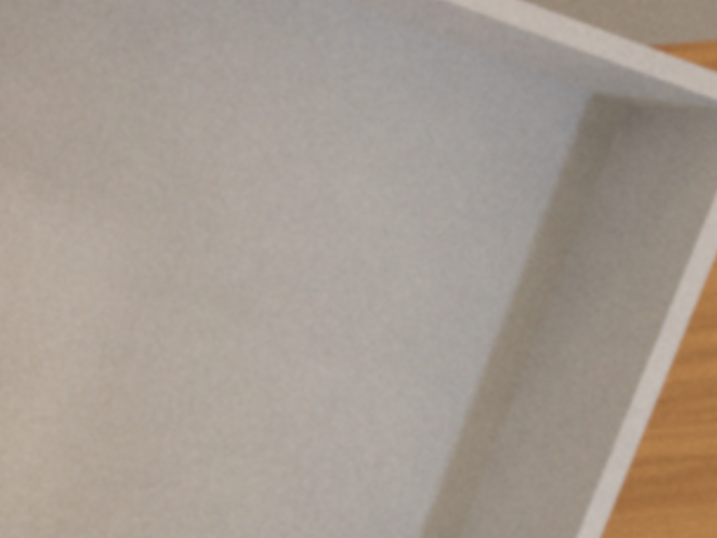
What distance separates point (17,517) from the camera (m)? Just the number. 0.303
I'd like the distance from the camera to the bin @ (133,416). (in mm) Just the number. 306
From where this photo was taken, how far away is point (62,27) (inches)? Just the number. 11.5
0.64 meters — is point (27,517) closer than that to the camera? yes
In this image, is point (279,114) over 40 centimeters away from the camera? no
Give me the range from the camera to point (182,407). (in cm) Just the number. 30.9
